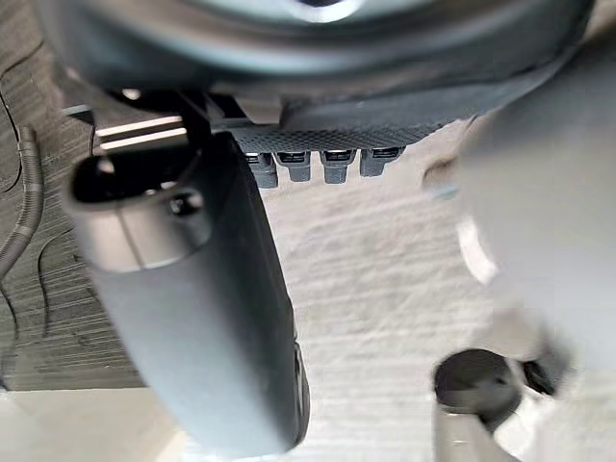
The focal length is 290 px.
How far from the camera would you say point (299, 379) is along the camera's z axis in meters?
0.100

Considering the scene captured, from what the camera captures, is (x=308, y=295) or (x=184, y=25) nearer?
(x=184, y=25)

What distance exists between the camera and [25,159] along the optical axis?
0.837 m

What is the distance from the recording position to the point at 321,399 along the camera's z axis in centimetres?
85.3

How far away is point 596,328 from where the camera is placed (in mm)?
71

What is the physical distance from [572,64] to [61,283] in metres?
1.309

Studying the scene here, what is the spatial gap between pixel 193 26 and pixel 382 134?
0.067 m

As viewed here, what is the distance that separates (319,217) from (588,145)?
0.623m

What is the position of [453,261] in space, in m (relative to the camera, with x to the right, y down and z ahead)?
(0.299, 0.056, 0.624)

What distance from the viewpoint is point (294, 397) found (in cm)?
8.6

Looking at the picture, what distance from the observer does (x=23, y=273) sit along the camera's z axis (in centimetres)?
101.0

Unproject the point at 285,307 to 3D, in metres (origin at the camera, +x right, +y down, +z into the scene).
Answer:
(-0.008, 0.021, 0.085)

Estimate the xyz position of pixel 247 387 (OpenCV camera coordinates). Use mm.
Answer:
(-15, 35, 66)

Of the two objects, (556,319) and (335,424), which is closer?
(556,319)

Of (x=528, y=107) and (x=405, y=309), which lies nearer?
(x=528, y=107)

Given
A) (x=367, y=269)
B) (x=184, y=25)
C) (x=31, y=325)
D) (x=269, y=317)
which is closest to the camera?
(x=184, y=25)

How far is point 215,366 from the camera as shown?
60mm

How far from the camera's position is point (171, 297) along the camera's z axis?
0.051 metres

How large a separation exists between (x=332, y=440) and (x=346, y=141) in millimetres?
1037

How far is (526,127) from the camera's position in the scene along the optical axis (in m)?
0.071

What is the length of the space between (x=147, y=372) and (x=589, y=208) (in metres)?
0.099

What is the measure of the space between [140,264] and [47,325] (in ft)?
4.716

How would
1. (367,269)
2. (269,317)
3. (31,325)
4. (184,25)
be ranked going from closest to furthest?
(184,25) < (269,317) < (367,269) < (31,325)
